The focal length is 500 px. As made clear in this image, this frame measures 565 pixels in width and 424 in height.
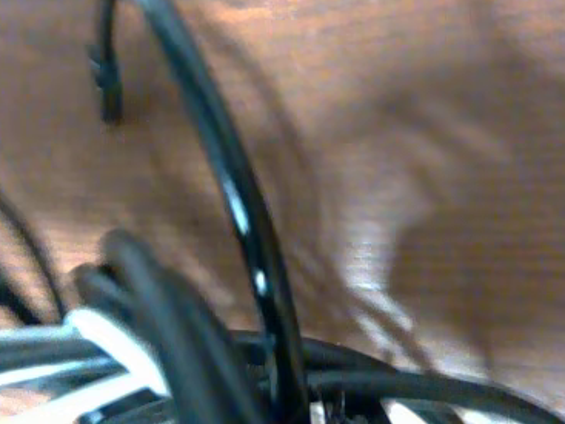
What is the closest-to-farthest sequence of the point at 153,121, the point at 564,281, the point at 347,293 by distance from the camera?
the point at 564,281
the point at 347,293
the point at 153,121

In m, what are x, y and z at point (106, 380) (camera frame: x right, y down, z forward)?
(-0.036, 0.034, 0.102)

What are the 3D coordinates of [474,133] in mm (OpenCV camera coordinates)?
(48, -20, 124)

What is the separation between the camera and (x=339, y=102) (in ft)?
0.46

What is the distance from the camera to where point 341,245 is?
138 millimetres

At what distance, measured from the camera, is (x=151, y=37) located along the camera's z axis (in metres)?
0.17

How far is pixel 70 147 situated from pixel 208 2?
0.07m

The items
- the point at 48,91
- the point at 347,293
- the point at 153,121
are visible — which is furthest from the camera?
the point at 48,91

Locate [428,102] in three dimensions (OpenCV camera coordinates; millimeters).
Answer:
(38, -28, 129)

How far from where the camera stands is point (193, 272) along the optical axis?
0.524 feet

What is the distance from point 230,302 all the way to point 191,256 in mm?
20

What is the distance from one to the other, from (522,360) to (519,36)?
0.256 ft

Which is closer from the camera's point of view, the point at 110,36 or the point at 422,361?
the point at 422,361

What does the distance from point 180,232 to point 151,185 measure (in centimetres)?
2.0

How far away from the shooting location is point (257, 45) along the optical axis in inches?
6.01

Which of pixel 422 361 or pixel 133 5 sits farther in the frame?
pixel 133 5

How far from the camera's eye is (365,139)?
0.14m

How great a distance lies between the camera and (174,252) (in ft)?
0.54

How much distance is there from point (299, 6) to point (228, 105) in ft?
0.12

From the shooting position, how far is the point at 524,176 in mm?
118

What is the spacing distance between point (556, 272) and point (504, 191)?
0.02m

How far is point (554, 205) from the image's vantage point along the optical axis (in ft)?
0.38

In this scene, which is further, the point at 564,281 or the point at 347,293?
the point at 347,293
